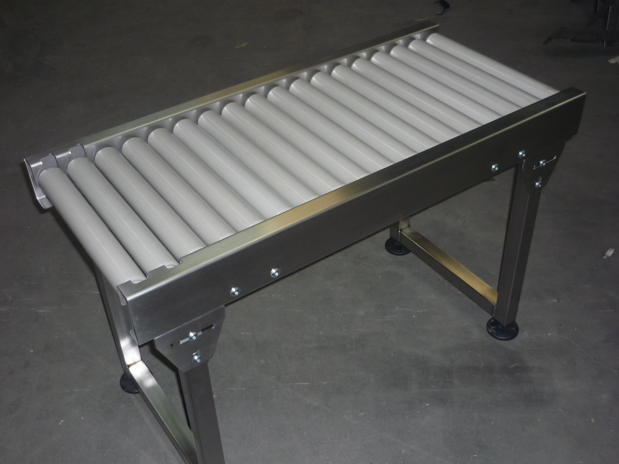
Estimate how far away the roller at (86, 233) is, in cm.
114.1
